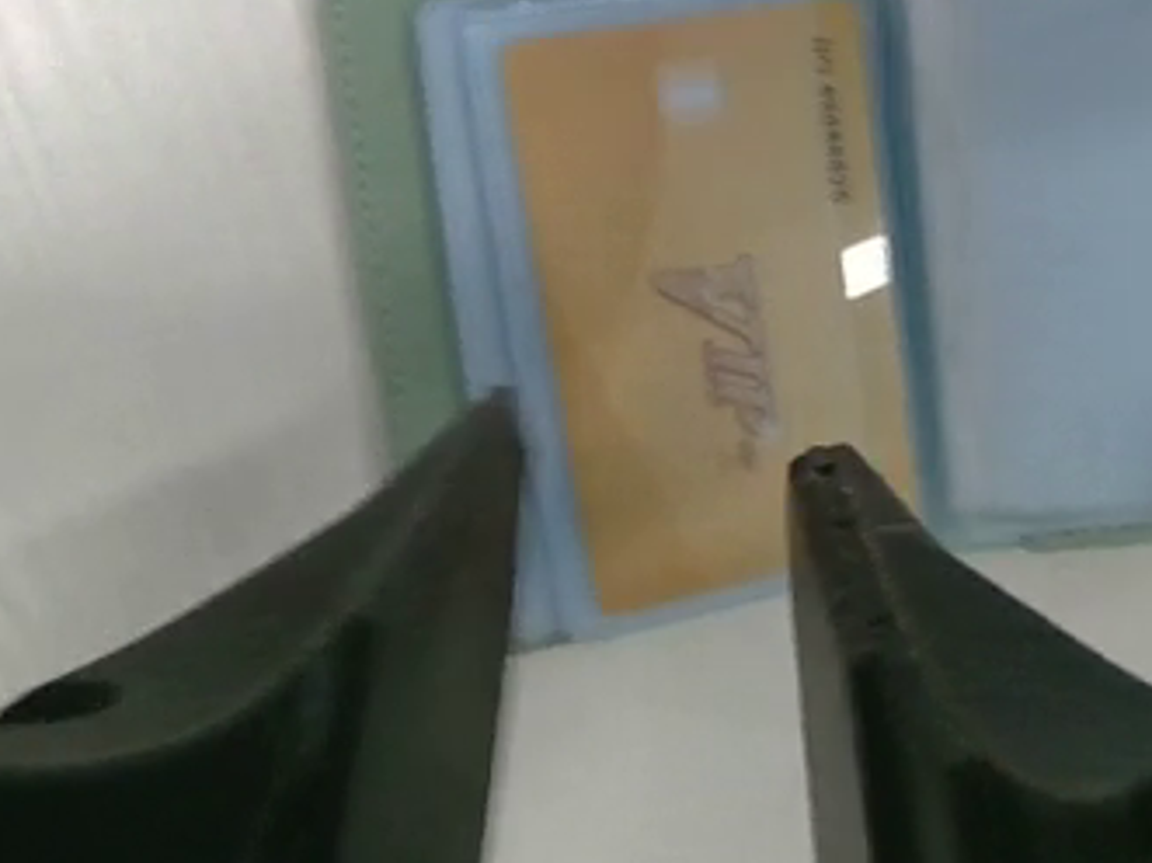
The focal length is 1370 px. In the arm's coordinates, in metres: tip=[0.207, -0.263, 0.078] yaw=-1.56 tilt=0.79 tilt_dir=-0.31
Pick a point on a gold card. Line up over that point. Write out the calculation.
Gold card: pixel (701, 186)
Spot straight below the gripper: (565, 387)
Gap right in the image ≈ 0.020 m
Gap up in the image ≈ 0.029 m
Image right, in the arm's axes = (cos(yaw), sin(yaw)) = (cos(-1.56), sin(-1.56)) = (0.011, -1.000)
Image up, in the arm's axes = (-sin(yaw), cos(yaw)) = (1.000, 0.011)
Move = gap right · image right + gap up · image up = 0.020 · (0.011, -1.000) + 0.029 · (1.000, 0.011) = (0.029, -0.020) m
Target = tip + move = (0.207, -0.263) + (0.029, -0.020) = (0.236, -0.283) m
Distance to move = √(0.029² + (-0.020)²) = 0.035 m
Already lined up (within 0.02 m)? 0.035 ≥ 0.02, so no
